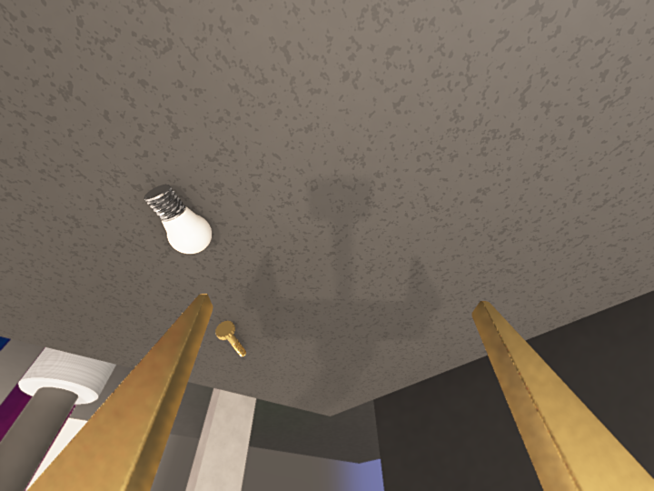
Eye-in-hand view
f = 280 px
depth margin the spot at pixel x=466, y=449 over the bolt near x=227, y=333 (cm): 15.8
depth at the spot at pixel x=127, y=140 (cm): 16.1
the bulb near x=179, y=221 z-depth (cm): 17.5
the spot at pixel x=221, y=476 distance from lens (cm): 137.7
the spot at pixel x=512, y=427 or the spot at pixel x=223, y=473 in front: spot at pixel x=512, y=427
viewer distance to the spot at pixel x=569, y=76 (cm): 14.0
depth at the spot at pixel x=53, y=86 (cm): 14.2
